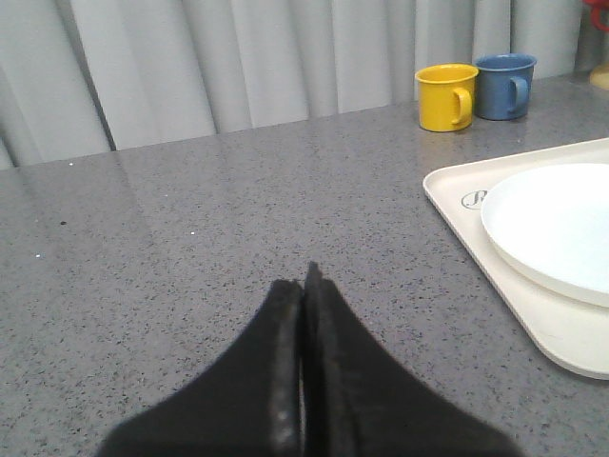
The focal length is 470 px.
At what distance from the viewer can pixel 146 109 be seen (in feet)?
2.24

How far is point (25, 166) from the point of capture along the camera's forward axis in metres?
0.70

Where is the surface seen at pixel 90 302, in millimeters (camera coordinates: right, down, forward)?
(-180, 80, 395)

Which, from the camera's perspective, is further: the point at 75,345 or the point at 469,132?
the point at 469,132

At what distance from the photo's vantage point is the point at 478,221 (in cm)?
41.8

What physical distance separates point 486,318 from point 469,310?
1.2 cm

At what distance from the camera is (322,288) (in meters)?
0.11

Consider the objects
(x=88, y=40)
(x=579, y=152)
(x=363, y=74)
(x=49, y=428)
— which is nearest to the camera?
(x=49, y=428)

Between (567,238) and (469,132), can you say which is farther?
(469,132)

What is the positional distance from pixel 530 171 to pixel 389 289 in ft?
0.64

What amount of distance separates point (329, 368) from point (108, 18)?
657 mm

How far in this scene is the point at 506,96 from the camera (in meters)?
0.59

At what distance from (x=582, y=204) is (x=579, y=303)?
0.13 m

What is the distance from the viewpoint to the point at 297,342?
9.2 cm

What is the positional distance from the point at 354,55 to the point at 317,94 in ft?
0.26

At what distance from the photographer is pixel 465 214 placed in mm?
430

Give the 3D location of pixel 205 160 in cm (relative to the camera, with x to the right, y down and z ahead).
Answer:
(-13.6, -6.4, 63.3)

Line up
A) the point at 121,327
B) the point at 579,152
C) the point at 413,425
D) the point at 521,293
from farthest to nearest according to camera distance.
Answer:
the point at 579,152 → the point at 121,327 → the point at 521,293 → the point at 413,425

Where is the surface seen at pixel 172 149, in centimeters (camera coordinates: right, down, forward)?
(-19.4, -8.4, 68.6)

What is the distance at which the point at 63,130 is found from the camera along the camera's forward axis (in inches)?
26.99

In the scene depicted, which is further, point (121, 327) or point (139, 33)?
point (139, 33)

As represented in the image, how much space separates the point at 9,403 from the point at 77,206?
0.29m

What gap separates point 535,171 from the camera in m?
0.44
